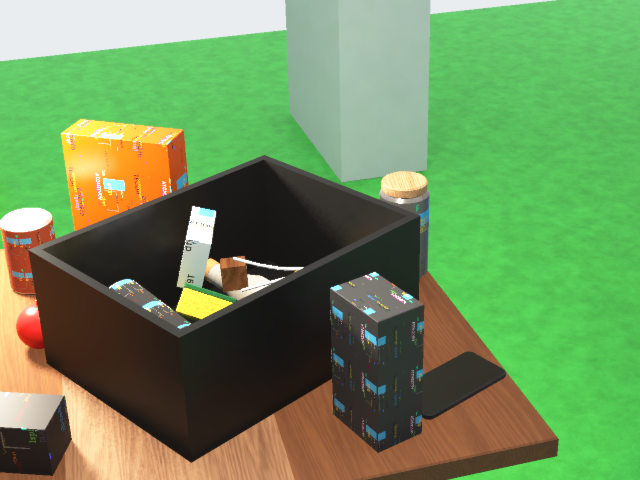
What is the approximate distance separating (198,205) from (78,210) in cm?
24.0

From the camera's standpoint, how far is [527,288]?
3493mm

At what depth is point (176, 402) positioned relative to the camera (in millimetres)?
1271

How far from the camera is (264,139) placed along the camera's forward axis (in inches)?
181.76

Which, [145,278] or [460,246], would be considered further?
[460,246]

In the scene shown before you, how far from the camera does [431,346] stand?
1501mm

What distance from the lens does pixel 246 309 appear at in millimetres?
1281

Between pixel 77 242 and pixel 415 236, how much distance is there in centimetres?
43.6

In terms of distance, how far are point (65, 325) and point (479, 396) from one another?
1.715ft

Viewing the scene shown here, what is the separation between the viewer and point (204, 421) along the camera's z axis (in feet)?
4.231

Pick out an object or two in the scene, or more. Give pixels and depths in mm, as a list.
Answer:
- cube (233,274): 1478 mm
- sponge (201,302): 1353 mm

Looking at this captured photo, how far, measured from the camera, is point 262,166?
1.643m

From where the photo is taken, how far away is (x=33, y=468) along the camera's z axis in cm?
127.9

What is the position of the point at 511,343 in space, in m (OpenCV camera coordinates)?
(0.547, 0.295, 3.220)

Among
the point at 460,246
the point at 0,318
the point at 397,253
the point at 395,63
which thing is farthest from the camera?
the point at 395,63

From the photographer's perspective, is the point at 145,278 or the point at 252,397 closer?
the point at 252,397

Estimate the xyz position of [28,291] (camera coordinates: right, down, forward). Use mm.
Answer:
(-424, 75, 1642)

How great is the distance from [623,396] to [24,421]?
81.30 inches
